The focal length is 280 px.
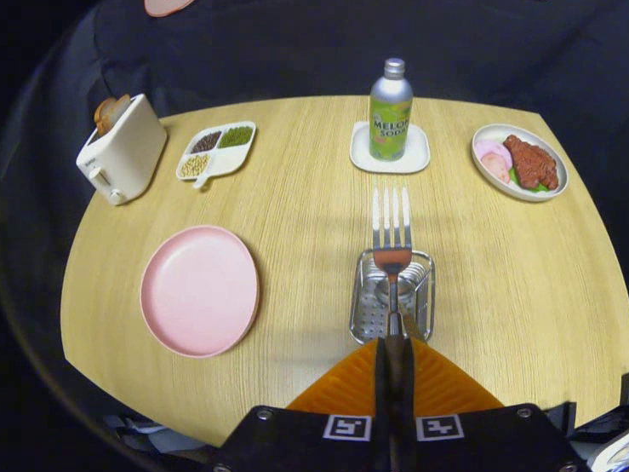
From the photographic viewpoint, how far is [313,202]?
16.99 inches

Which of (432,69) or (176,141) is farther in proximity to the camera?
(176,141)

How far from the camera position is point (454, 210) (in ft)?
1.21

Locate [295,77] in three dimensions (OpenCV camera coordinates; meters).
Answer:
(-0.083, -0.476, 0.635)

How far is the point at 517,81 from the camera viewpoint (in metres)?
0.45

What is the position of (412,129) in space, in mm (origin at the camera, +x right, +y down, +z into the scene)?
(174, -232, 469)

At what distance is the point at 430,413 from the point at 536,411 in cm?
3.6

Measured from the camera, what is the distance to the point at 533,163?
1.114ft

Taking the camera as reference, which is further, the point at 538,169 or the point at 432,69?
the point at 432,69

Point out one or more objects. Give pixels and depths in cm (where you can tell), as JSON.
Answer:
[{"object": "wire cutlery holder", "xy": [374, 318]}, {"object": "fork", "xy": [391, 229]}, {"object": "coaster", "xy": [357, 151], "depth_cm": 46.9}]

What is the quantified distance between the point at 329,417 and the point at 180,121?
0.85m

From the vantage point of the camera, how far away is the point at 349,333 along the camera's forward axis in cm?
31.7

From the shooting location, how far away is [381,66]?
0.55 metres

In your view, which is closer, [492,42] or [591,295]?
[591,295]

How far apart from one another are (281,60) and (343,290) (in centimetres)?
65.7

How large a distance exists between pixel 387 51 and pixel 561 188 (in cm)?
52.0

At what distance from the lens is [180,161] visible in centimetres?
53.4

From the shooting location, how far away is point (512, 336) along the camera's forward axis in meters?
0.26
